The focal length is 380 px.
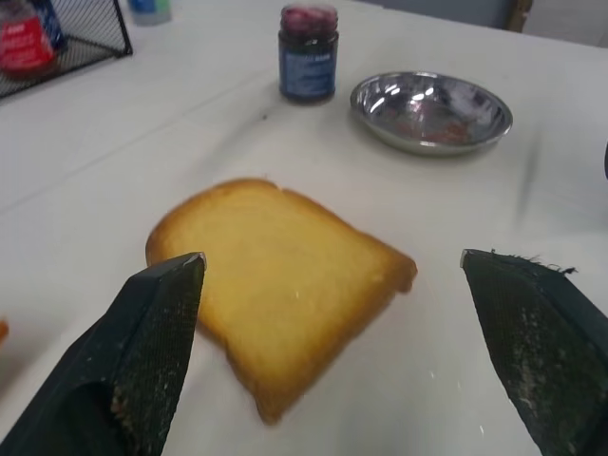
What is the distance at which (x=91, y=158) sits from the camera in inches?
11.86

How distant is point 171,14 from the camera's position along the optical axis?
1.825 feet

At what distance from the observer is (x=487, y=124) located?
325mm

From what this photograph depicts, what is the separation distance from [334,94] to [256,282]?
264mm

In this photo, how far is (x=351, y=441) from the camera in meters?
0.157

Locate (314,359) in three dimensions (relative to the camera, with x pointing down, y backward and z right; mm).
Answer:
(56, -166, 5)

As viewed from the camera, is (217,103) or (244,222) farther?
(217,103)

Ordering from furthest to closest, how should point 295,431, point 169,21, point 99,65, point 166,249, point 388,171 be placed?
1. point 169,21
2. point 99,65
3. point 388,171
4. point 166,249
5. point 295,431

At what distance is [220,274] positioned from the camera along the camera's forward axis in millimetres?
197

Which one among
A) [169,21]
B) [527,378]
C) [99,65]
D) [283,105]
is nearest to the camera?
[527,378]

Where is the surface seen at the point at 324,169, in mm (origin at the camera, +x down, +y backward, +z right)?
(-49, -296, 17)

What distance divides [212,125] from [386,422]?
0.917 ft

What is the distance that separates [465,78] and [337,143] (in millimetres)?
207

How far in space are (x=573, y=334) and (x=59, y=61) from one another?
542 millimetres

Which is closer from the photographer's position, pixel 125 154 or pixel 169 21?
pixel 125 154

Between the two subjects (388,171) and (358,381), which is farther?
(388,171)

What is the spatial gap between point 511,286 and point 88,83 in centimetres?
45.6

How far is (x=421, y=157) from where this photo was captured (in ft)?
1.017

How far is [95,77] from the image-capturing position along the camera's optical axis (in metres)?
0.410

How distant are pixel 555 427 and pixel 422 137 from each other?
29.4cm

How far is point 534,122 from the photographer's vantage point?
35.5 centimetres

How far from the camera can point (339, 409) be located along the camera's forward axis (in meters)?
0.167

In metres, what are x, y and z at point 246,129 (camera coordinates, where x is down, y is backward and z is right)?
(-0.092, -0.338, -0.051)
